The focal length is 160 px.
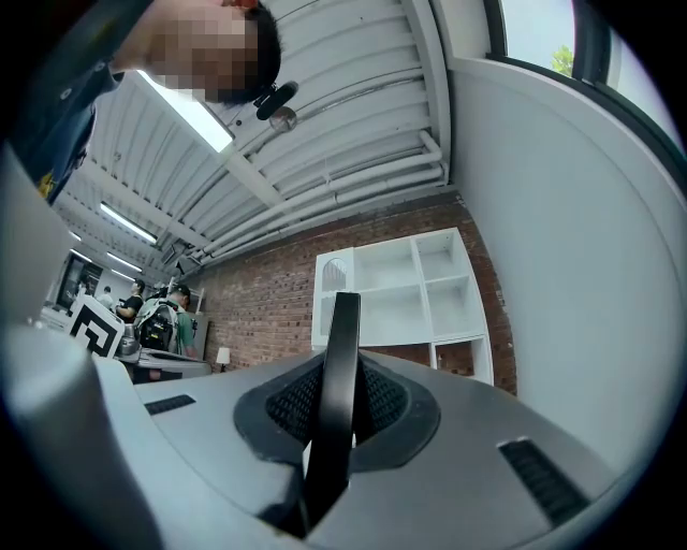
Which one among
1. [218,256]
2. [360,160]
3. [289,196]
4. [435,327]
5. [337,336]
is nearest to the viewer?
[337,336]

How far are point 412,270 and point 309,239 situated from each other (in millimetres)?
1193

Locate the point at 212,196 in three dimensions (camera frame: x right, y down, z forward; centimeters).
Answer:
(-179.4, -104.1, 173.9)

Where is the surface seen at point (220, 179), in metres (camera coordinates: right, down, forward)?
(-1.506, -1.133, 1.551)

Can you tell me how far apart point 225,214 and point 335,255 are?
81.71 inches

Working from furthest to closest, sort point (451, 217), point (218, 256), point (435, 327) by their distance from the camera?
point (218, 256) > point (451, 217) > point (435, 327)

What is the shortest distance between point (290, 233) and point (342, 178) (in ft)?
3.377

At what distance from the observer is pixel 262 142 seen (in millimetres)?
1233

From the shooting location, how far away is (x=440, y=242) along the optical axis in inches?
39.70

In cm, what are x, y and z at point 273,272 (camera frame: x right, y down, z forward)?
(-85.1, 0.2, 187.6)

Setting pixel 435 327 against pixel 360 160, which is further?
pixel 360 160

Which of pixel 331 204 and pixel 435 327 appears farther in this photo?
pixel 331 204

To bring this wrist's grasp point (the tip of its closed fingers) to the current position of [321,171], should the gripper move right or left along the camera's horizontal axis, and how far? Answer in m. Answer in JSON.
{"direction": "left", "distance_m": 0.228}

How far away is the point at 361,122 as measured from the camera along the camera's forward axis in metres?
1.128

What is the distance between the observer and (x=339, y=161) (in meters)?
1.478

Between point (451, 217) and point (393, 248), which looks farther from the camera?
point (451, 217)

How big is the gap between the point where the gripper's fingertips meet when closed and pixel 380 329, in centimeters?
107.6

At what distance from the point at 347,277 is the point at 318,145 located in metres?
1.311

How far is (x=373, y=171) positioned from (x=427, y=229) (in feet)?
2.229

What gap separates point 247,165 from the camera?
4.416ft

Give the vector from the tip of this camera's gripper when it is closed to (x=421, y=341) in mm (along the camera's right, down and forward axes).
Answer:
(414, 307, 655)

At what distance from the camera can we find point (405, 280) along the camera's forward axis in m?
1.149

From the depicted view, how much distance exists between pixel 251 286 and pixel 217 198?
1.325 meters

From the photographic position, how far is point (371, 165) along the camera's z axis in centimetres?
151.9

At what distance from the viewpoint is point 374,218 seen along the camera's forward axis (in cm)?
157.6

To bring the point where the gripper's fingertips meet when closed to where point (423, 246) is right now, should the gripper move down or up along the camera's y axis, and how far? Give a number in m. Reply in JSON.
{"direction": "up", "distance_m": 0.233}

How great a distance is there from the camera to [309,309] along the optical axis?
1.475m
